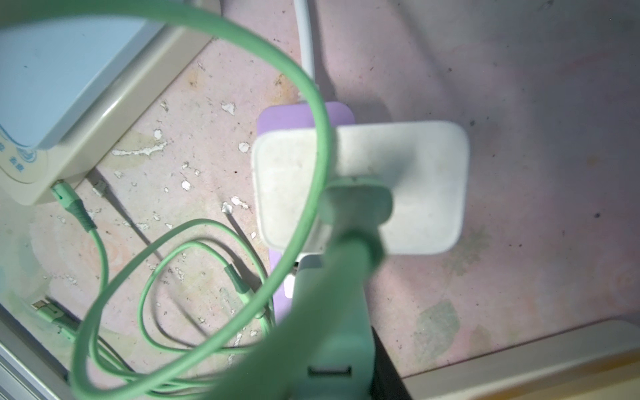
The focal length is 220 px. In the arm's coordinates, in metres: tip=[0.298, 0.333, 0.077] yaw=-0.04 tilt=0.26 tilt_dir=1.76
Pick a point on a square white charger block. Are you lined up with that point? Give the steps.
Square white charger block: pixel (430, 211)
Going straight down, the gripper lands at: (330, 263)
Gap right in the picture ≈ 0.029 m
Gap up in the picture ≈ 0.055 m
Picture right, in the arm's axes = (cos(yaw), sin(yaw)) = (cos(-0.04), sin(-0.04)) = (0.999, -0.040)
Picture up, in the arm's axes = (-sin(yaw), cos(yaw)) = (0.040, 0.999)
Move = gap right * picture right + gap up * picture up = 0.029 * (0.999, -0.040) + 0.055 * (0.040, 0.999) = (0.031, 0.054) m
Target = tip + move = (0.298, 0.333) + (0.031, 0.054) = (0.329, 0.387) m
Length of the move = sqrt(0.031^2 + 0.054^2) = 0.062 m
Lined up (within 0.02 m)? 0.062 >= 0.02, so no
